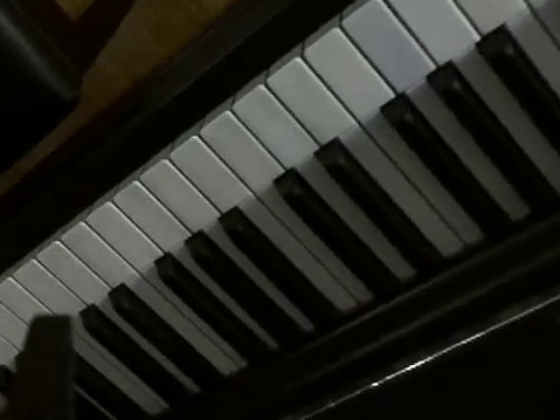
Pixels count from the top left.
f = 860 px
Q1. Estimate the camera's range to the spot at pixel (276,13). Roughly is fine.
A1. 44 cm.

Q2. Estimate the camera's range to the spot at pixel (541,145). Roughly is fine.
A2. 43 cm.

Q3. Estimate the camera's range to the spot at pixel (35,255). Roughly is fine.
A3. 52 cm.

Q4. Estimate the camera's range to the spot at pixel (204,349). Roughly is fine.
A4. 55 cm.

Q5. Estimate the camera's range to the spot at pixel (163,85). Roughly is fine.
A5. 50 cm.

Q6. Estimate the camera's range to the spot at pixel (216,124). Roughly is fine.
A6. 46 cm.

